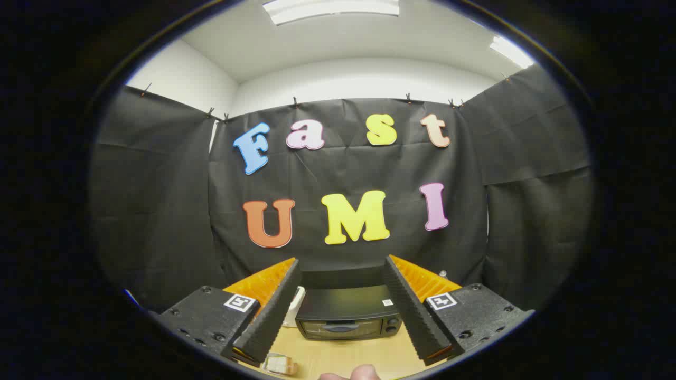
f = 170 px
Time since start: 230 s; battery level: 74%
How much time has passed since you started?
It has been 230 seconds since I started.
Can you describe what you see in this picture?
Through a round fisheye view, my two gripper jaws point towards a black oven-like appliance on a light wooden surface, with colourful letters spelling 'Fast UMI' on a black cloth behind it.
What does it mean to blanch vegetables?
Boil them briefly, then cool in ice water
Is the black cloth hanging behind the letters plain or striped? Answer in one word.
Plain
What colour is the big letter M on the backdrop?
Bright yellow
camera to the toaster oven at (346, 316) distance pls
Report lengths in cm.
42.0 centimeters
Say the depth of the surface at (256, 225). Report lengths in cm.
85.1 centimeters
